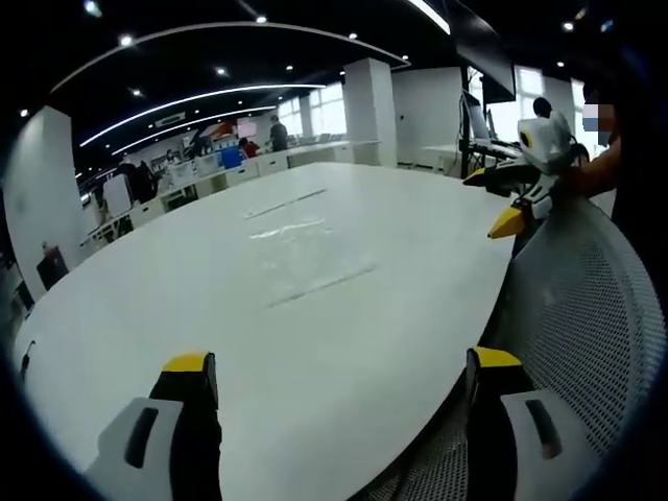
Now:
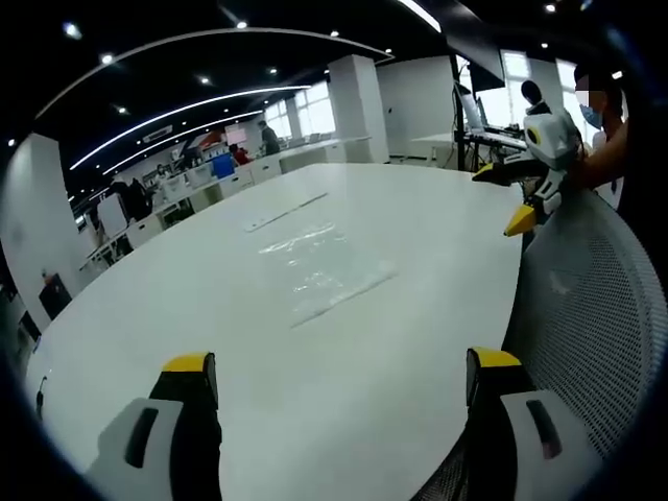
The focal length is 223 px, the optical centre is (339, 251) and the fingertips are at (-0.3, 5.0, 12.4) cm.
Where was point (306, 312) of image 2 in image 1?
[283, 295]
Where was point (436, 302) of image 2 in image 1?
[413, 296]
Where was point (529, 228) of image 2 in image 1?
[516, 230]
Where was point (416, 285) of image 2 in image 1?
[395, 279]
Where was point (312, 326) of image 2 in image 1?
[287, 308]
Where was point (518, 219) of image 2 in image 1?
[503, 221]
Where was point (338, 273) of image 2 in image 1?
[320, 262]
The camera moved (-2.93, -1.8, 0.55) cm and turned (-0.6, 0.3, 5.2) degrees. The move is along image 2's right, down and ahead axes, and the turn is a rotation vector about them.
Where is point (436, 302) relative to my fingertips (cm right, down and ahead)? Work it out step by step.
Same point in image 1: (413, 296)
Lens distortion: too large to triangulate
Depth ≈ 25.7 cm
Right of the camera ≈ 12.2 cm
Down from the camera ≈ 6.4 cm
Offset = (right, down, depth) - fingertips = (12.2, 6.4, 25.7) - (-0.3, 5.0, 12.4) = (12.5, 1.4, 13.3) cm
Between the fingers? no
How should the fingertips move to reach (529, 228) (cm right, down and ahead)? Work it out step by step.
Same point in image 1: (516, 230)
Lens distortion: too large to triangulate
Depth ≈ 19.5 cm
Right of the camera ≈ 23.1 cm
Down from the camera ≈ -2.9 cm
Offset = (right, down, depth) - fingertips = (23.1, -2.9, 19.5) - (-0.3, 5.0, 12.4) = (23.4, -7.9, 7.1) cm
Between the fingers? no
